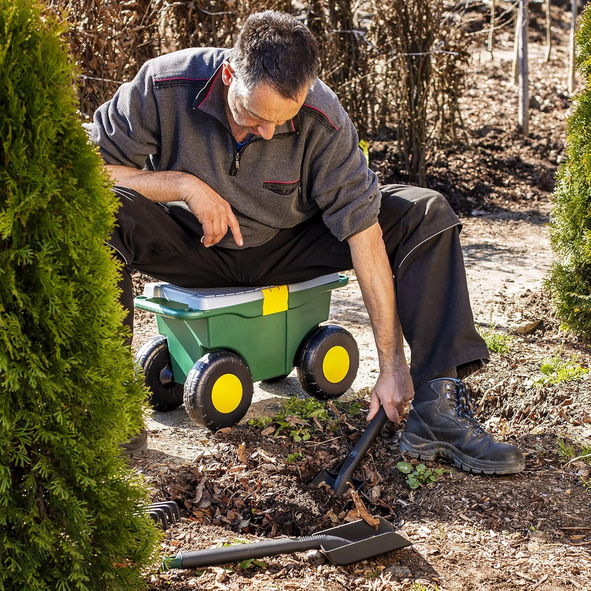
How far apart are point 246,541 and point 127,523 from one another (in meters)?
0.49

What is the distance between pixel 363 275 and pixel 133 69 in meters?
3.11

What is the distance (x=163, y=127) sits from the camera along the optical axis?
2516 mm

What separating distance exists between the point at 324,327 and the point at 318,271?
28cm

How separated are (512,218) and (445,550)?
4963mm

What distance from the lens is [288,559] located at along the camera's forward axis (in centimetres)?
189

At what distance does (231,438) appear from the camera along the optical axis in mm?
2631

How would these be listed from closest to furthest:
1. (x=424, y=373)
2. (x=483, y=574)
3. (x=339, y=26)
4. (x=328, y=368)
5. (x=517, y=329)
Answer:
(x=483, y=574)
(x=424, y=373)
(x=328, y=368)
(x=517, y=329)
(x=339, y=26)

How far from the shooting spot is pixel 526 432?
270 centimetres

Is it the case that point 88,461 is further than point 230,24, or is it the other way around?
point 230,24

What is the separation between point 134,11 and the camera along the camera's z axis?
4.71 m

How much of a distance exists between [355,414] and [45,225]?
1.78 meters

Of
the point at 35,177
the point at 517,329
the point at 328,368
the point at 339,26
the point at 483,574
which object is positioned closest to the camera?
the point at 35,177

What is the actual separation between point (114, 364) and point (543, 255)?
14.9 feet

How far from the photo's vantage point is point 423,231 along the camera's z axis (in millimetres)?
2551

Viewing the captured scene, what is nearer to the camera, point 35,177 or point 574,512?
point 35,177

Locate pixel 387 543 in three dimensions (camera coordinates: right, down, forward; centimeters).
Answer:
(26, 71, 191)

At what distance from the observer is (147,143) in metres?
2.52

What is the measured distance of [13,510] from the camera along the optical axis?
1396mm

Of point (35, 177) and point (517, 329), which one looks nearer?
point (35, 177)

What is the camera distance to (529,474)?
7.88 ft

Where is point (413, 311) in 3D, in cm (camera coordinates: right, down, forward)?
(44, 6, 251)

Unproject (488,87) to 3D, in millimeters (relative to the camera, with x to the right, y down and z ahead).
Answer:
(2918, -3144, 10180)
